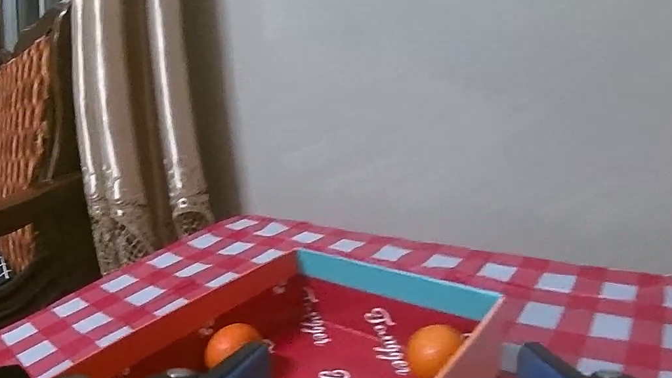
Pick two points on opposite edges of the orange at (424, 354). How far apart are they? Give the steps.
True size ≈ 3.4 cm
Edges: (410, 371), (449, 326)
Apparent size = √((449 − 410)² + (371 − 326)²) = 60 px
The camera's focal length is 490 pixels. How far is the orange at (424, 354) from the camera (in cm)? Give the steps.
Depth = focal length × true size / apparent size = 490 × 3.4 / 60 = 27.8 cm
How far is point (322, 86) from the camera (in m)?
0.564
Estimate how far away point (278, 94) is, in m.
0.601
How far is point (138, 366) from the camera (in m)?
0.248
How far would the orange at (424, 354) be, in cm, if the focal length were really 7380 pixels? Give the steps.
Depth = focal length × true size / apparent size = 7380 × 3.4 / 60 = 418.2 cm
